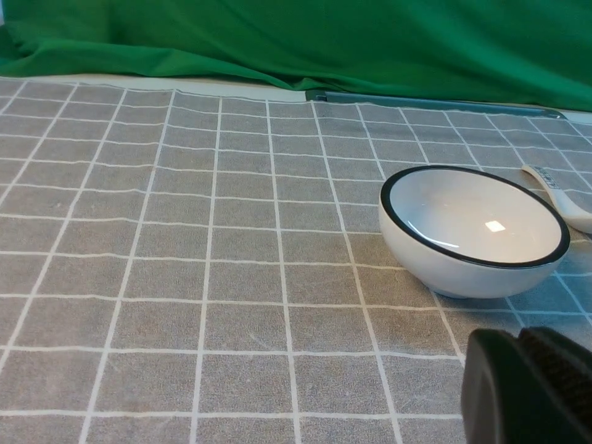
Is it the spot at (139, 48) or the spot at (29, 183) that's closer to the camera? The spot at (29, 183) is closer.
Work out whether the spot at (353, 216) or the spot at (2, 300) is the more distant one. My answer is the spot at (353, 216).
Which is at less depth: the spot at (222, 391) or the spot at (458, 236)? Pretty sure it's the spot at (222, 391).
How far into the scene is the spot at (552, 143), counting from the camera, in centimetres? Around 56.8 cm.
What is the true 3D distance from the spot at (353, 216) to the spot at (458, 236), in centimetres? That's roughly 8.2 cm.
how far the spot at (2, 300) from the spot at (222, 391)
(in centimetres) approx 13.5 cm
